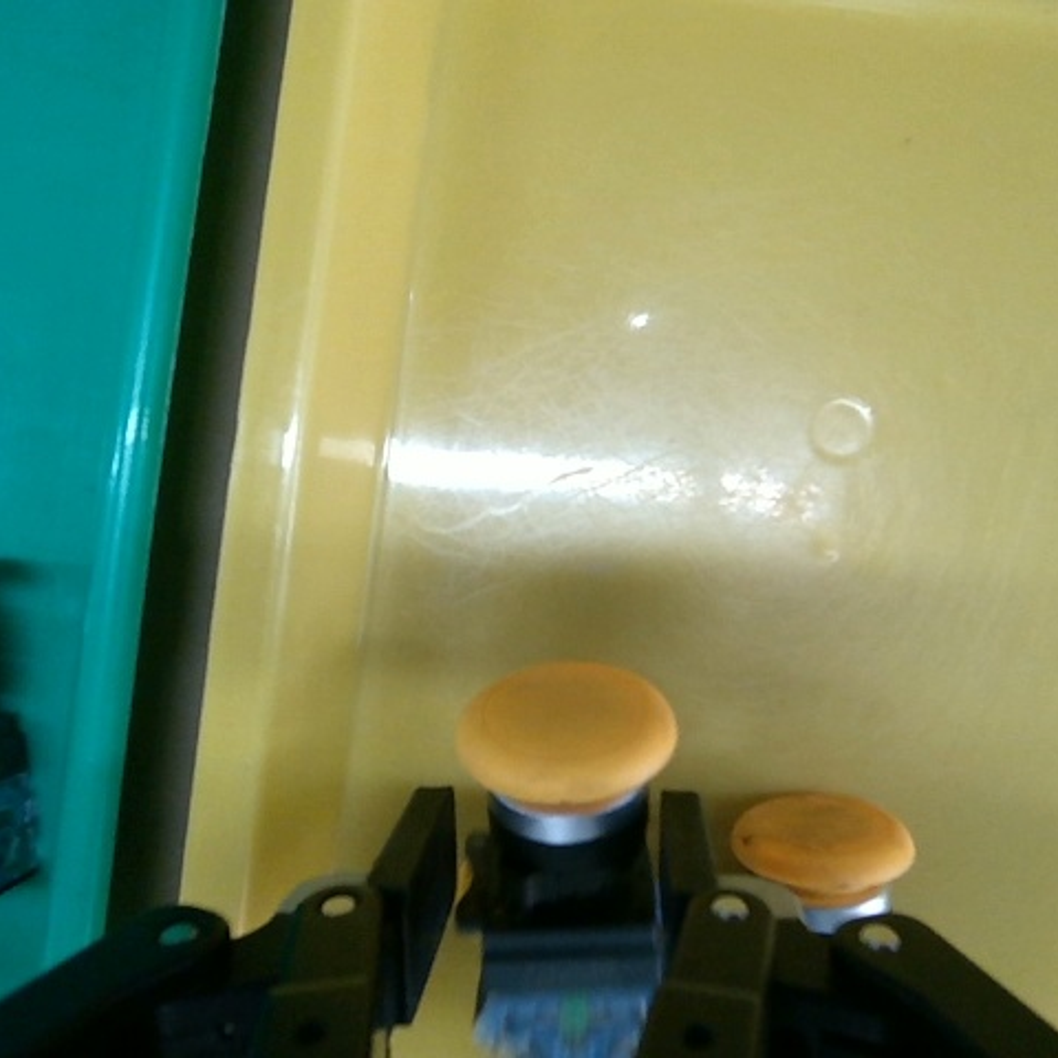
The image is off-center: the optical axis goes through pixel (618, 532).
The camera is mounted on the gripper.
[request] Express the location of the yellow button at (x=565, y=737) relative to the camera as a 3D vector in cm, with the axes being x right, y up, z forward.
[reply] -0.9, -3.6, 15.1
